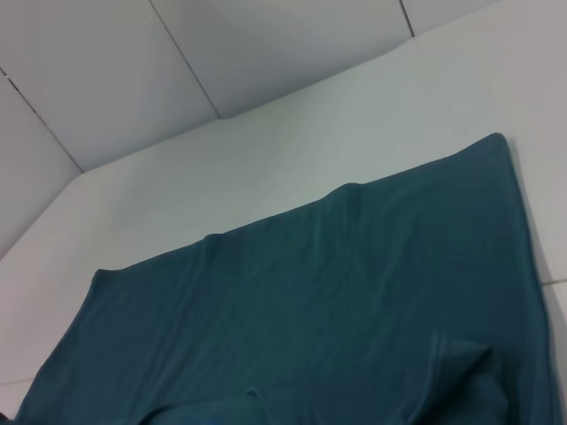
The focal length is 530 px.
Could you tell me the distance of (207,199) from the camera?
30.62 inches

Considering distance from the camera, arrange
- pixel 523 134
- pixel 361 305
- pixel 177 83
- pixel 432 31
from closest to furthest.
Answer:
pixel 361 305 < pixel 523 134 < pixel 432 31 < pixel 177 83

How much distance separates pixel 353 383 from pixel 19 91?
3.448ft

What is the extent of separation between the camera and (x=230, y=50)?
3.199 feet

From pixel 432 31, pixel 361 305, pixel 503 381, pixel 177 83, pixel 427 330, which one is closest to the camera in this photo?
pixel 503 381

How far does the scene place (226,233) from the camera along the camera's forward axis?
66.4 centimetres

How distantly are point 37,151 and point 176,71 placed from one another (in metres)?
0.376

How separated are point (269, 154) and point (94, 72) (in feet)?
1.613

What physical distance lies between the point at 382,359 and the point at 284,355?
0.291ft

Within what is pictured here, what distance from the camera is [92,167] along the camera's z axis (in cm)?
123.5

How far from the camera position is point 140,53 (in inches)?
40.33

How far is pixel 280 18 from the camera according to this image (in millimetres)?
918

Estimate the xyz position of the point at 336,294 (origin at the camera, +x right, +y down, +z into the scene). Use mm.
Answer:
(41, 70, 470)

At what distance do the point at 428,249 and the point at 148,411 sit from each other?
0.918 feet

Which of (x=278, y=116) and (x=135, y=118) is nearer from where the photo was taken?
(x=278, y=116)

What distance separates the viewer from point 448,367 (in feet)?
1.164

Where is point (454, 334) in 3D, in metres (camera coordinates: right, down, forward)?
(0.115, 0.083, 0.375)

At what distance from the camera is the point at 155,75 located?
3.432 feet

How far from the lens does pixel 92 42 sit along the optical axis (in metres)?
1.035

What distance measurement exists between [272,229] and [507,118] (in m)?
0.278

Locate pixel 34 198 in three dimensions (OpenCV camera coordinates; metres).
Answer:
(-0.531, -0.033, 1.135)

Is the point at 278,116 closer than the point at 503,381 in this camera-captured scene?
No

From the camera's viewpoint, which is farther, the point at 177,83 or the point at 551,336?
the point at 177,83
